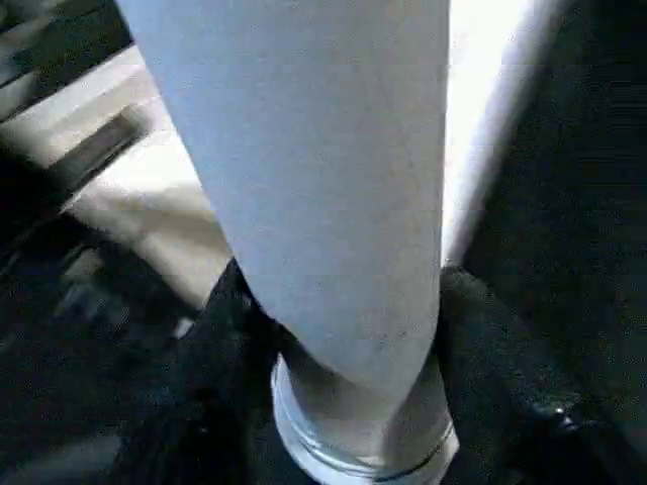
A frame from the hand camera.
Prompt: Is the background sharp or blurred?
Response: Blurred

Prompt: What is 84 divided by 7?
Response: 84 divided by 7 is 12.

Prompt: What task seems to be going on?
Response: Gripping or handling a pale part

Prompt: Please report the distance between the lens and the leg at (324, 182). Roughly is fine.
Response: The depth at the leg at (324, 182) is 57mm.

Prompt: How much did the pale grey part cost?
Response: Can't tell from the photo

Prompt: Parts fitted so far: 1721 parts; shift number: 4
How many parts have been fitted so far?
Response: So far, 1721 parts have been fitted.

